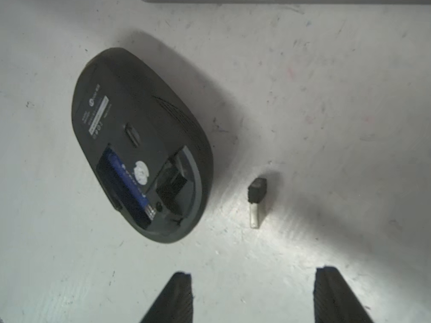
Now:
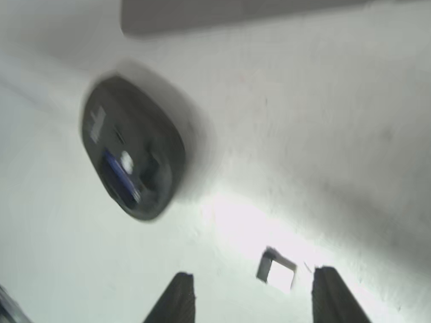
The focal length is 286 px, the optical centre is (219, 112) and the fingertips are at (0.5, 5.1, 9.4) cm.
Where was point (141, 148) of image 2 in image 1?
[160, 157]
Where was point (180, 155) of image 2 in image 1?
[209, 168]
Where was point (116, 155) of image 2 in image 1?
[125, 160]
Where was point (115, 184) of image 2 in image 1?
[120, 193]
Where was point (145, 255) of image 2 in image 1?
[157, 275]
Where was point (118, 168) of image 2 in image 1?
[124, 173]
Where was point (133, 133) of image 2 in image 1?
[149, 135]
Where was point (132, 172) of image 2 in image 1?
[146, 184]
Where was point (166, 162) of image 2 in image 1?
[196, 179]
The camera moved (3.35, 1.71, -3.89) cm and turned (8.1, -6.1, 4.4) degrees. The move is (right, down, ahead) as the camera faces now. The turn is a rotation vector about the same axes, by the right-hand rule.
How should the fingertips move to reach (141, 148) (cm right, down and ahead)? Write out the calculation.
Match in image 1: (160, 157)
Lens distortion: small
Without the rotation = (160, 157) rotated by (-8.1, 6.1, -4.4) degrees = (195, 202)
Parallax in x = 195 - 141 = 54 px
Pixels from centre = 195 - 219 = -24 px
Depth = (focal length * move right - pixels from centre * move ahead) / parallax = (286 * 3.35 - (-24) * (-3.89)) / 54 = (958.1 - 93.36) / 54 = 864.74 / 54 = 16.0 cm
Right of the camera = (x - centre x) * depth / focal length = (141 - 219) * 16.0 / 286 = -4.4 cm
Down from the camera = (y - centre y) * depth / focal length = (148 - 112) * 16.0 / 286 = 2.0 cm
From the fingertips = (right, down, depth) - fingertips = (-4.4, 2.0, 16.0) - (0.5, 5.1, 9.4) = (-4.9, -3.1, 6.6) cm
Would closing now pinch that exact spot? no
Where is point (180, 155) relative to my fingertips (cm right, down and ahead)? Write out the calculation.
Match in image 1: (209, 168)
Lens distortion: small
Without the rotation = (209, 168) rotated by (-8.1, 6.1, -4.4) degrees = (246, 211)
Parallax in x = 246 - 180 = 66 px
Pixels from centre = 246 - 219 = 27 px
Depth = (focal length * move right - pixels from centre * move ahead) / parallax = (286 * 3.35 - 27 * (-3.89)) / 66 = (958.1 - (-105.03)) / 66 = 1063.13 / 66 = 16.1 cm
Right of the camera = (x - centre x) * depth / focal length = (180 - 219) * 16.1 / 286 = -2.2 cm
Down from the camera = (y - centre y) * depth / focal length = (155 - 112) * 16.1 / 286 = 2.4 cm
From the fingertips = (right, down, depth) - fingertips = (-2.2, 2.4, 16.1) - (0.5, 5.1, 9.4) = (-2.7, -2.7, 6.7) cm
Would closing now pinch that exact spot? no
